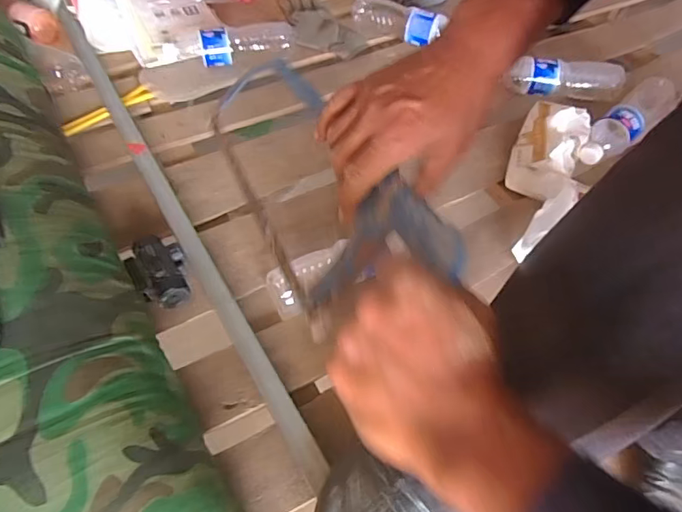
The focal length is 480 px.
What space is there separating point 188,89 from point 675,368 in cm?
86.6

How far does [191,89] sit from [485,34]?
682mm

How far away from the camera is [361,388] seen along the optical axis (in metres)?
0.269

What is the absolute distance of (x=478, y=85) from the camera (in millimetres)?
340

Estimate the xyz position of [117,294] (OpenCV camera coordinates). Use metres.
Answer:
(-0.236, 0.040, 0.512)

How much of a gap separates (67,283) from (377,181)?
0.331 m

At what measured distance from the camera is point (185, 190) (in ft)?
2.465

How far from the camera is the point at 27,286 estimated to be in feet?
1.484

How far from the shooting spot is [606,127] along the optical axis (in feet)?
2.767

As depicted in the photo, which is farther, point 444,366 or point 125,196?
point 125,196

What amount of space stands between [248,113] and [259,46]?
15.3 cm

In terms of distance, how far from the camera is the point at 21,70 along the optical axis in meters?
0.691

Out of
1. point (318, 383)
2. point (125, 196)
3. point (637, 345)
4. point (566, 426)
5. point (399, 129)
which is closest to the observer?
point (637, 345)

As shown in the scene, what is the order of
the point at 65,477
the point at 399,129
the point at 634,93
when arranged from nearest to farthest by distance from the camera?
the point at 399,129 < the point at 65,477 < the point at 634,93

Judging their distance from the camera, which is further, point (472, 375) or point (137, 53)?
point (137, 53)

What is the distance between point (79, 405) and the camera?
16.01 inches

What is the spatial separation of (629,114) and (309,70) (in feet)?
1.889

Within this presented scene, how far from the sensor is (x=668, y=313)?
0.218m

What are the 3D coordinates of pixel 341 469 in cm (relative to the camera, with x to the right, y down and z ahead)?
(0.0, 21.8, 49.5)

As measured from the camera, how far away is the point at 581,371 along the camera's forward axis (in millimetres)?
262

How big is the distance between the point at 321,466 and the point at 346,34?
2.712ft

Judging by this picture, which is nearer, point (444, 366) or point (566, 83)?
point (444, 366)

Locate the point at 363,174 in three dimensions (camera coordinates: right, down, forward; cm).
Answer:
(1.6, -5.9, 34.7)
